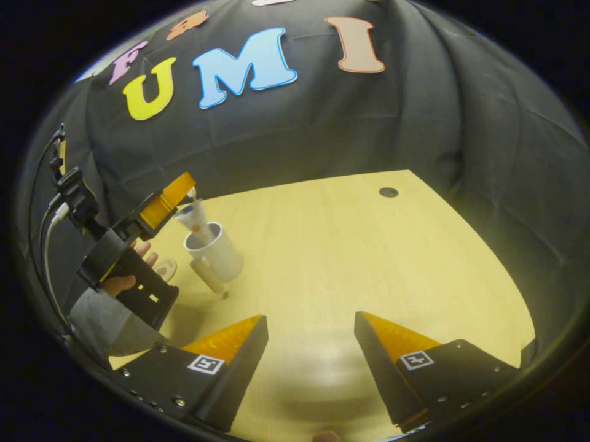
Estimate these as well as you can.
est. distance the coaster at <166, 267> to the spot at pixel <306, 124> - 60.1 centimeters.
viewer distance to the spot at pixel <343, 339> - 21.6 centimeters.
the spot at pixel <171, 116> or the coaster at <166, 267> farther away - The spot at pixel <171, 116>.
